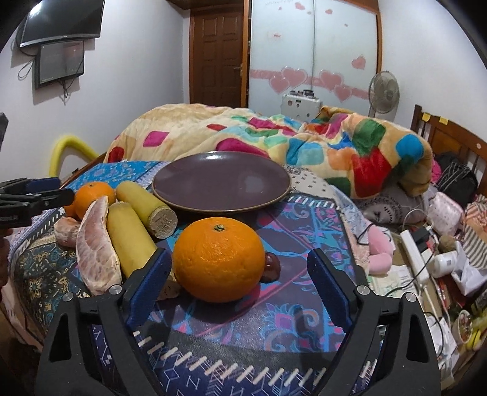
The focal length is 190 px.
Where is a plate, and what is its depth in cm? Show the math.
Position in the image: (222, 182)
Endpoints: (151, 187), (290, 179)
Size in pixels = sqrt((290 - 151)**2 + (187 - 179)**2) = 139 px
Real size ~ 19.0 cm
Distance from the camera = focal length * real size / size in pixels = 190 * 19.0 / 139 = 26.0 cm
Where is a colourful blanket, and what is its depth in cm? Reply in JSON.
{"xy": [304, 143], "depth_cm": 57.6}
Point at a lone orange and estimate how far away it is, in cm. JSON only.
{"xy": [218, 259], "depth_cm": 10.7}
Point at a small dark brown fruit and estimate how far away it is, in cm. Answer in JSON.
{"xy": [271, 266], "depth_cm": 14.7}
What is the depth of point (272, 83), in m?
1.715
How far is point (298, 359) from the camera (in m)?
0.088
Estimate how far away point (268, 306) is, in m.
0.126
